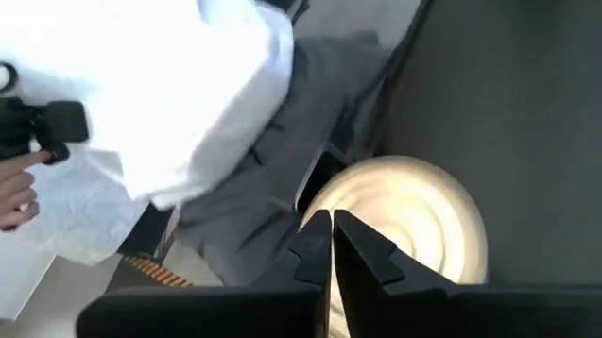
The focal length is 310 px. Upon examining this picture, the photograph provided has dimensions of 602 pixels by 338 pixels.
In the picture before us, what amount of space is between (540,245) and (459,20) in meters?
0.16

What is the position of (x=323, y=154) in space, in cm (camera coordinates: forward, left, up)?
(19.2, -1.4, 0.9)

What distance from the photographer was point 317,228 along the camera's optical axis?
8.7 cm

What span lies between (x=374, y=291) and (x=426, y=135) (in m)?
0.15

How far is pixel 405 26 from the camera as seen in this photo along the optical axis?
9.46 inches

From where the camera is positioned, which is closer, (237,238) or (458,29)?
(458,29)

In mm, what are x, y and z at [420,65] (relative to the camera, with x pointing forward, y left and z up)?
(216, -85, 74)

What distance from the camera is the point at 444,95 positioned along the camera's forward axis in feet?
0.64

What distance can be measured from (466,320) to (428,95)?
0.19m

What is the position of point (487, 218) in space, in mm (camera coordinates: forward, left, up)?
(151, -94, -25)

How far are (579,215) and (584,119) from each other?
49mm

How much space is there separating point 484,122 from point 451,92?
0.103 feet

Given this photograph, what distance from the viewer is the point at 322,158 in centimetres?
19.2

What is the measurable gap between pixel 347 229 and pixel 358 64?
0.654 ft

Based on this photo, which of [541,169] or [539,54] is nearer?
[541,169]

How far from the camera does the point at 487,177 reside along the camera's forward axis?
159 mm

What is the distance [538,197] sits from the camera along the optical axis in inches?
5.60

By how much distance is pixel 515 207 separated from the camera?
0.15m

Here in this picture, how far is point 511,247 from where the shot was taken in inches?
5.54

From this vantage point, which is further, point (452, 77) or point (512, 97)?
point (452, 77)

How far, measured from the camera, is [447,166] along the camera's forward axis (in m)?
0.17

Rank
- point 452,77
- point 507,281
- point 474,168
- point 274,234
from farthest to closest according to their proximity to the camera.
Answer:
point 274,234
point 452,77
point 474,168
point 507,281

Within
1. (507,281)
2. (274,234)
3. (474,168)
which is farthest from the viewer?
(274,234)
